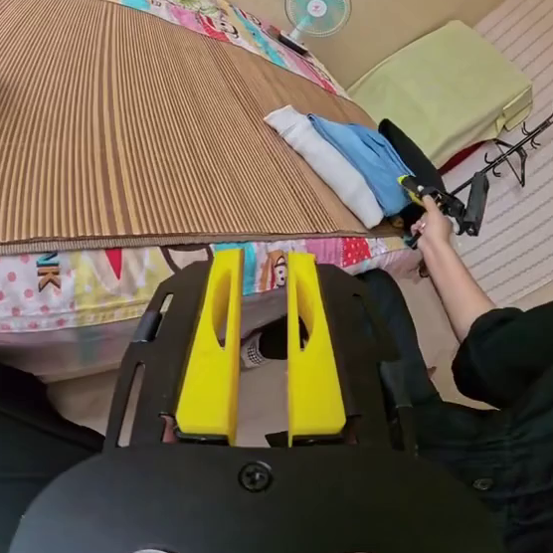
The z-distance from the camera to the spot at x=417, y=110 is 1.683 m.
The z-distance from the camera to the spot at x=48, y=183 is 0.230 m.
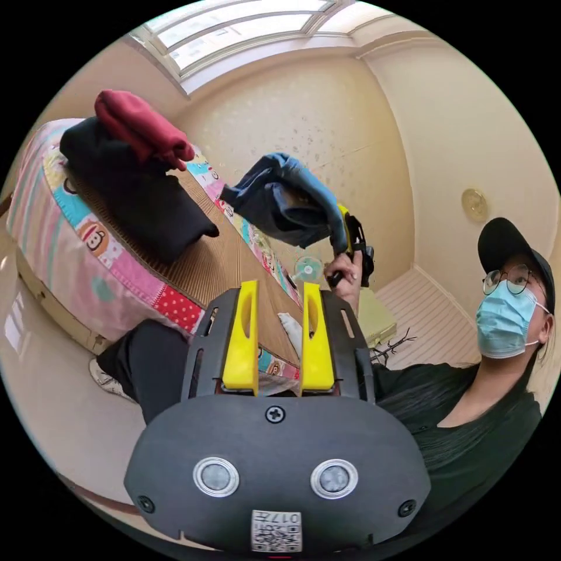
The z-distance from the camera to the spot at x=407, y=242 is 2.357 m.
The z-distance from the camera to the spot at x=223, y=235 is 0.819 m.
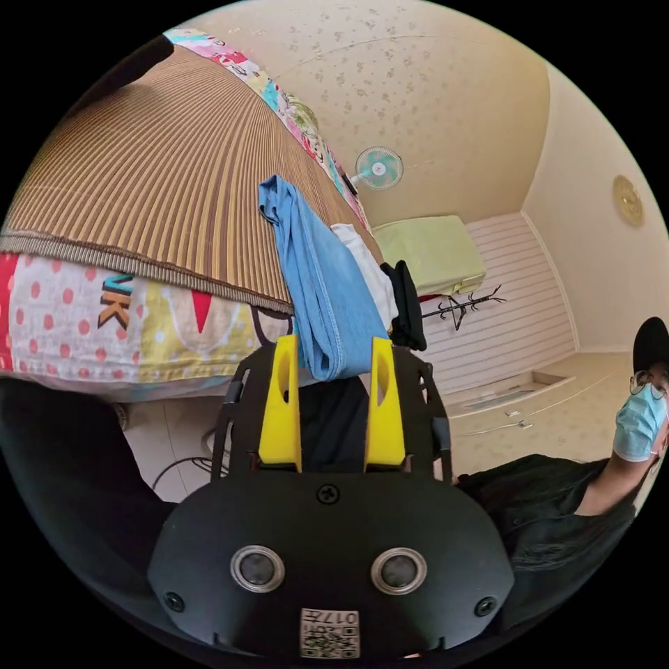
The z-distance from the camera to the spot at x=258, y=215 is 0.221 m.
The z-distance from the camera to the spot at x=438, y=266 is 1.895 m.
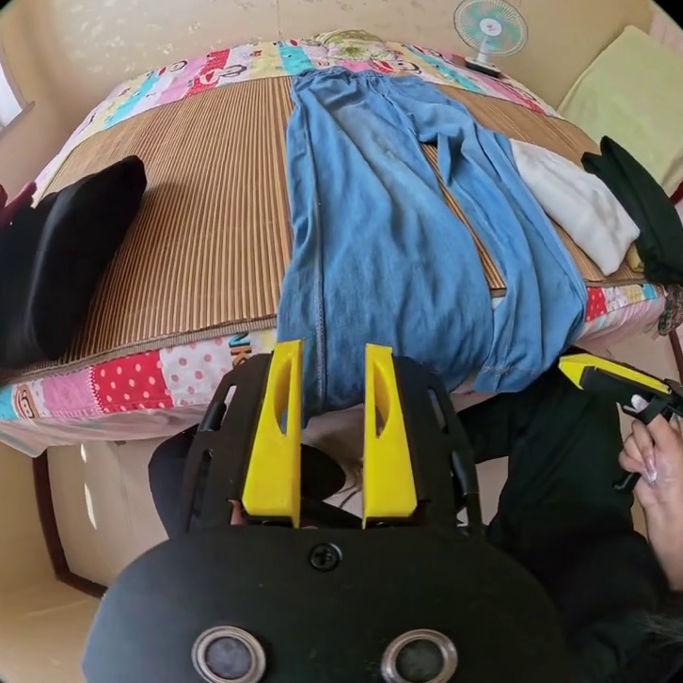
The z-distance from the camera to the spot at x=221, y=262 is 0.287 m.
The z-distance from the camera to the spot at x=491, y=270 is 0.304 m.
